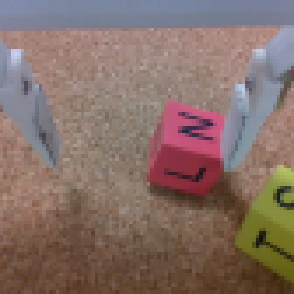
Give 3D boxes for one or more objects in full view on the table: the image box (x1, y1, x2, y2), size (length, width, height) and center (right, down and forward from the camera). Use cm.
1. red letter block: [147, 102, 224, 196]; [3.8, 3.0, 4.1]; [2.0, 0.3, 20.1] cm

